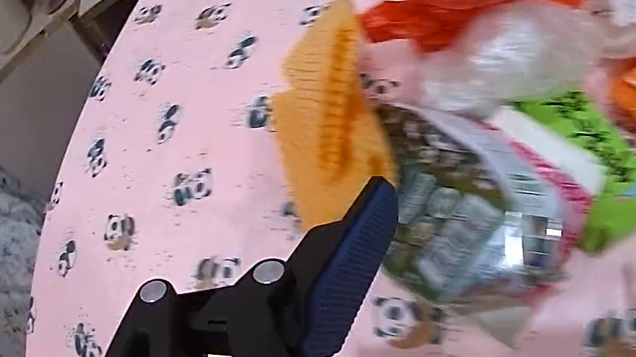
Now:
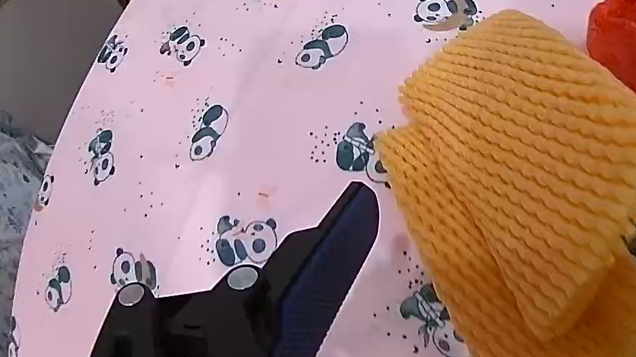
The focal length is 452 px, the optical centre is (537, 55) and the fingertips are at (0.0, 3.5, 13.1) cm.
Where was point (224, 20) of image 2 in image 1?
[176, 49]
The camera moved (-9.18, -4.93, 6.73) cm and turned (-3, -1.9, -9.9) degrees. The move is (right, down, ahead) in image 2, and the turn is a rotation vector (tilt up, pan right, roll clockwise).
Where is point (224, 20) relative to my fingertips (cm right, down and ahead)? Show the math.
Same point in image 1: (176, 49)
Lens distortion: too large to triangulate
Estimated depth ≈ 23.0 cm
Right of the camera ≈ -19.4 cm
Down from the camera ≈ -2.2 cm
From the fingertips = (right, down, depth) − fingertips = (-19.4, -2.2, 23.0) − (0.0, 3.5, 13.1) = (-19.4, -5.7, 9.9) cm
Between the fingers? no
